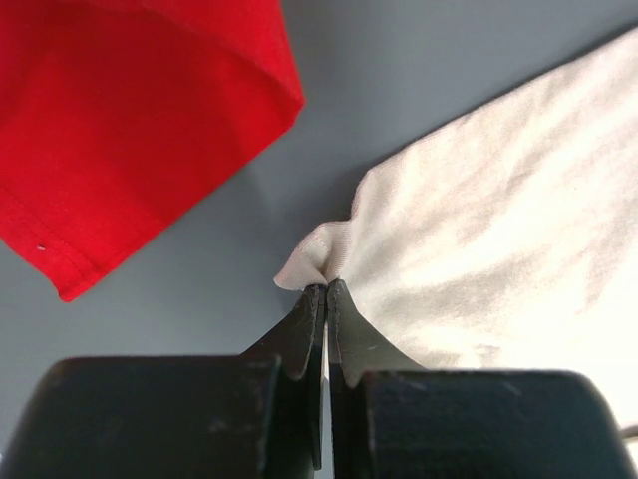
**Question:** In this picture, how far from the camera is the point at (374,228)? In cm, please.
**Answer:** 14.9 centimetres

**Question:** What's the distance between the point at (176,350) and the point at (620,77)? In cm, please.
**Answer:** 20.4 centimetres

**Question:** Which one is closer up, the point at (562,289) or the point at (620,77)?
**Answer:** The point at (620,77)

